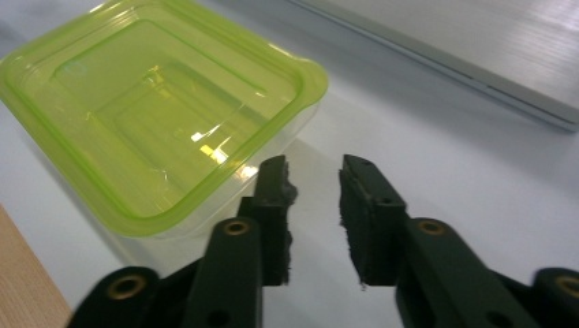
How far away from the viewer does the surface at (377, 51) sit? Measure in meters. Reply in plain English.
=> Around 0.219 m.
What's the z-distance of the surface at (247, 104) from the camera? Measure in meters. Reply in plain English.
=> The camera is 0.201 m from the surface at (247, 104).
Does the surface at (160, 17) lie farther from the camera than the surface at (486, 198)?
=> Yes.
